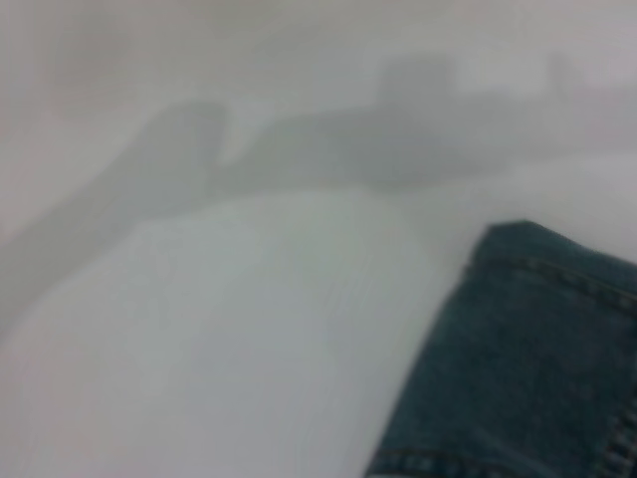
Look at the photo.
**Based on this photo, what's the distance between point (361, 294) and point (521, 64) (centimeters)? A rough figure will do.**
My estimate is 18 centimeters.

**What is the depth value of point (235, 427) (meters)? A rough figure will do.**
Around 0.29 meters.

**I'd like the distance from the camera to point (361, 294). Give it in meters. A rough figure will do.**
0.31 meters or so.

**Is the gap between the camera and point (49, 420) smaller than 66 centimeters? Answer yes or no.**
yes

